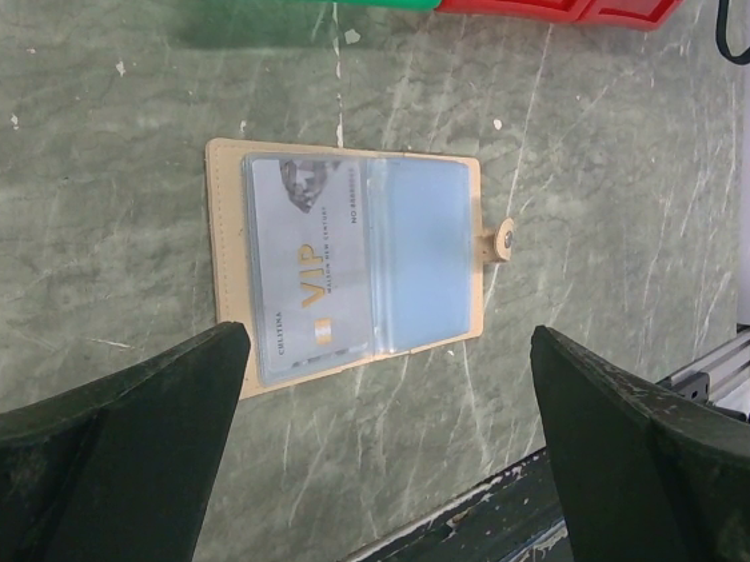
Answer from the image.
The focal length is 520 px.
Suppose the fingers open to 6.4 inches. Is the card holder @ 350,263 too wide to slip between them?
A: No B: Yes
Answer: A
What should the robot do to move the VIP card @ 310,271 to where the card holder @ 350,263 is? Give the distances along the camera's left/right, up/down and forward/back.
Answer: Right: 0.6 inches / up: 0.2 inches / forward: 0.6 inches.
